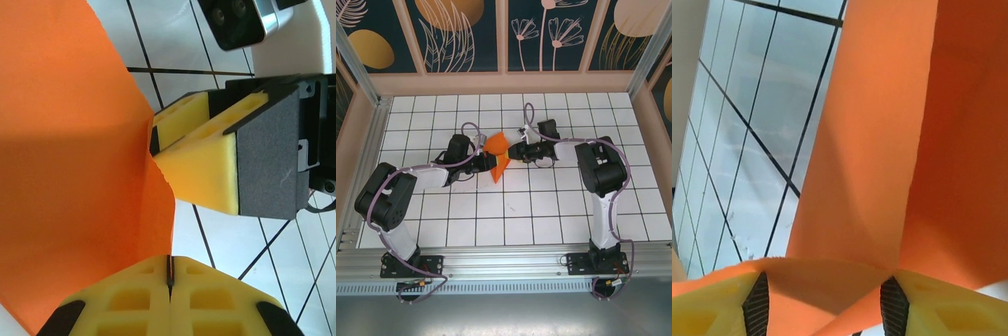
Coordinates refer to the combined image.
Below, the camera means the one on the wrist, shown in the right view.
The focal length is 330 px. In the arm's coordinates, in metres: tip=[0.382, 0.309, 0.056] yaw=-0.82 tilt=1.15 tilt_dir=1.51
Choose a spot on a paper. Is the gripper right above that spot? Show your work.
Paper: pixel (950, 115)
Where the gripper would land: (825, 288)
Offset right in the picture ≈ 0.021 m
Offset up in the picture ≈ 0.054 m
Picture right, in the arm's axes = (cos(yaw), sin(yaw)) = (cos(-0.82), sin(-0.82)) = (0.682, -0.731)
Picture up, in the arm's axes = (-sin(yaw), cos(yaw)) = (0.731, 0.682)
Move = offset right · picture right + offset up · picture up = 0.021 · (0.682, -0.731) + 0.054 · (0.731, 0.682) = (0.054, 0.021) m
Target = tip + move = (0.382, 0.309) + (0.054, 0.021) = (0.436, 0.330) m
Distance to move = √(0.054² + 0.021²) = 0.058 m
Lined up (within 0.02 m)? 0.058 ≥ 0.02, so no
